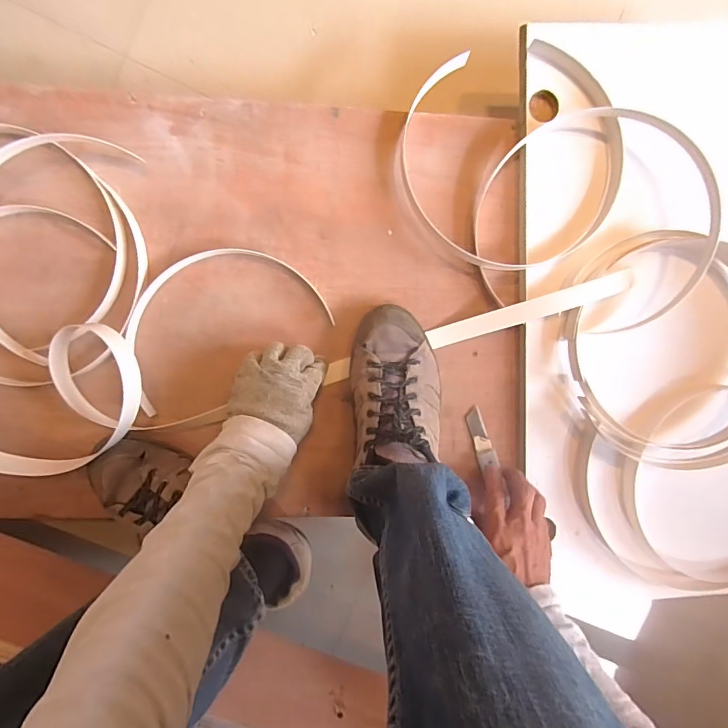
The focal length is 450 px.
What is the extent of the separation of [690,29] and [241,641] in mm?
919

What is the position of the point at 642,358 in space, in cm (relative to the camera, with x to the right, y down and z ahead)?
(35.1, -0.6, 56.9)

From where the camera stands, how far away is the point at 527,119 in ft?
1.689

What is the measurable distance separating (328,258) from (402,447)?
0.235 metres

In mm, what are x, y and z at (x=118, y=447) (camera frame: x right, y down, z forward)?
(-260, 89, 477)

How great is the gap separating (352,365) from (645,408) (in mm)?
373

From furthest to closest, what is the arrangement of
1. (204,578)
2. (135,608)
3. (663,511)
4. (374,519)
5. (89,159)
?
(663,511)
(89,159)
(374,519)
(204,578)
(135,608)

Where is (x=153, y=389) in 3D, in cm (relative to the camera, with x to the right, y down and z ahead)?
(-24.0, 2.9, 51.4)

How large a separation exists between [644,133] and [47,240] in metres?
0.683

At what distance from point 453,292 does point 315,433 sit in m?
0.238

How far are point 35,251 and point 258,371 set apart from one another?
0.957ft

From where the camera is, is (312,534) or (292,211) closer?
(292,211)

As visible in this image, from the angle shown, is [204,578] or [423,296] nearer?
[204,578]

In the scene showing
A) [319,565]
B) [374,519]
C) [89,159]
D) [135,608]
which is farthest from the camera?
[319,565]

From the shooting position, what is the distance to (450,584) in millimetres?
234

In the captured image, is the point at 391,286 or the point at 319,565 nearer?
the point at 391,286

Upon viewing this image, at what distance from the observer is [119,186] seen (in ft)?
1.660

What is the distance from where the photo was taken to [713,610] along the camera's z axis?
0.806m

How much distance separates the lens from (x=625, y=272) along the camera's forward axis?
51.4 centimetres

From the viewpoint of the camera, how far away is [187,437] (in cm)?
54.1

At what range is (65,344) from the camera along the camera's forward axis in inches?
18.61

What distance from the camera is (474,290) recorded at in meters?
0.544

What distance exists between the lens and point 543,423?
1.795 feet
